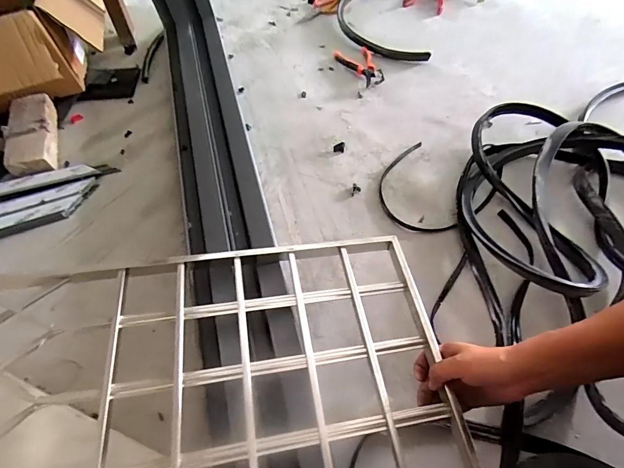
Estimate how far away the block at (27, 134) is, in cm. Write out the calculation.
Edge pixels: (31, 94), (31, 174)
True size across the view ≈ 16.2 cm
Apparent size = 174 - 94 = 80 px
Focal length ≈ 360 px
Depth = focal length * true size / apparent size = 360 * 16.2 / 80 = 72.9 cm
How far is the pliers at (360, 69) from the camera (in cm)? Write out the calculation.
Edge pixels: (337, 51), (375, 85)
True size across the view ≈ 13.2 cm
Apparent size = sqrt((375 - 337)^2 + (85 - 51)^2) = 51 px
Depth = focal length * true size / apparent size = 360 * 13.2 / 51 = 93.2 cm
